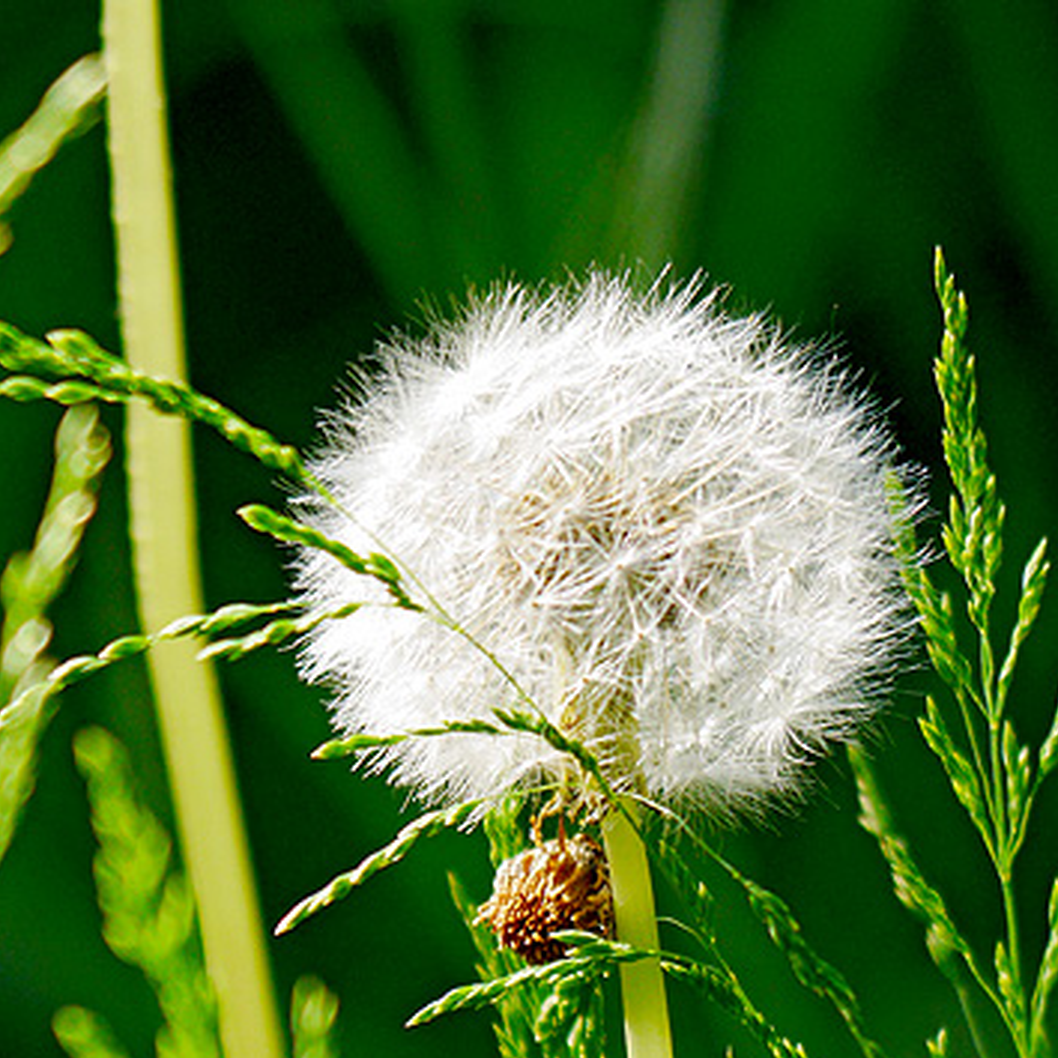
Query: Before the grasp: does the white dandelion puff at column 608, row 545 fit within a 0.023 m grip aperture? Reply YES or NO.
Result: NO.
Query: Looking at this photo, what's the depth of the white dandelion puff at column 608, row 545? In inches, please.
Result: 8.2
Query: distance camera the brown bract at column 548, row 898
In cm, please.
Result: 19.3
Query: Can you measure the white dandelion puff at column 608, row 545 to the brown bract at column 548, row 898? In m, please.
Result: 0.031
